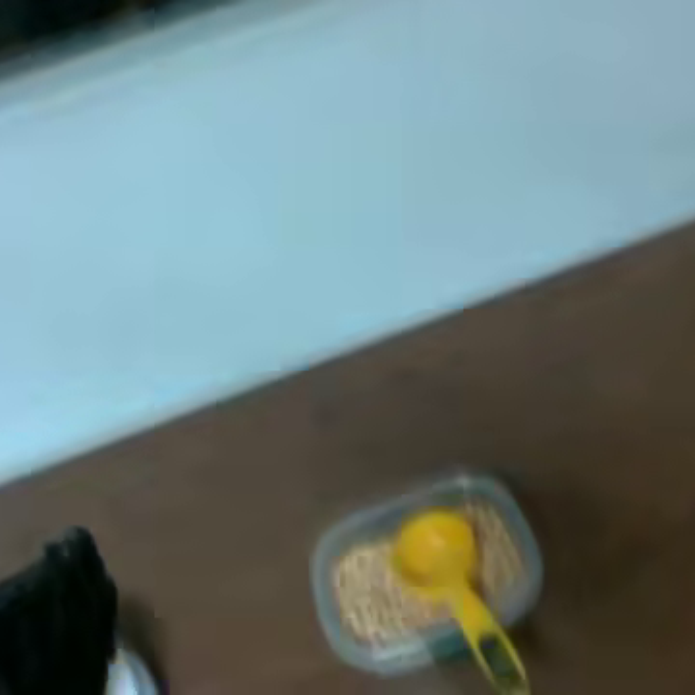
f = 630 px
**Question:** What's the forward offset of the yellow measuring spoon from the fingertips along the tool axis in inches?
**Answer:** 11.4 in.

**Question:** Is the yellow measuring spoon on the gripper's right or left side?
**Answer:** Right.

